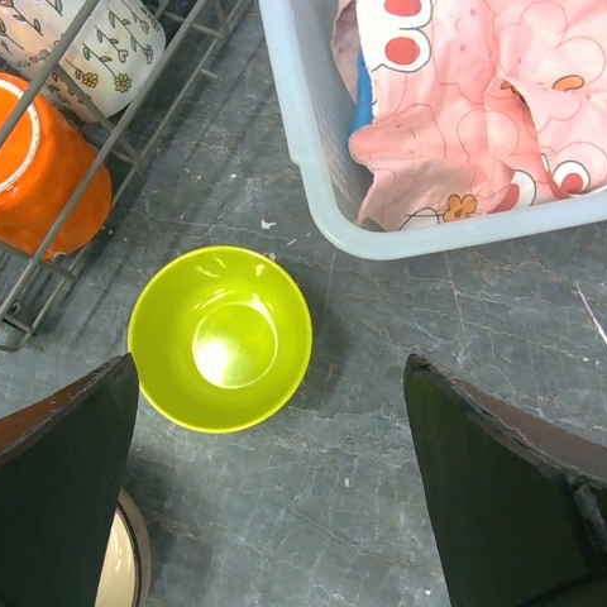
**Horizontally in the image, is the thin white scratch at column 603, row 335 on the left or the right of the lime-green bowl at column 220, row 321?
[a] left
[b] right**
[b]

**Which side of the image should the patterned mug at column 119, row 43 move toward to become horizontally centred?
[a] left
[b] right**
[b]

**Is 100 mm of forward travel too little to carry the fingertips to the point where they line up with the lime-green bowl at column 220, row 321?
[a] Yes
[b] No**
[a]

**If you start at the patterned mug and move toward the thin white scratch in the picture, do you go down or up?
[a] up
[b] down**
[b]

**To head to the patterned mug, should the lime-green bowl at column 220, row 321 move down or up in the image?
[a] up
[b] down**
[a]

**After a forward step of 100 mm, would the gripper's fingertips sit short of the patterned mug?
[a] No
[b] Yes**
[b]

